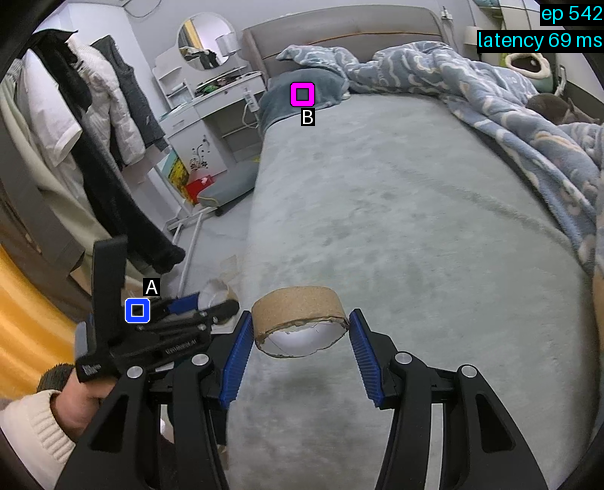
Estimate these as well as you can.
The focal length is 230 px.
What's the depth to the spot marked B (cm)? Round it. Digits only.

80

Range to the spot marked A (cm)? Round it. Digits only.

19

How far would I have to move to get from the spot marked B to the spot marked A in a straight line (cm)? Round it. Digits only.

96

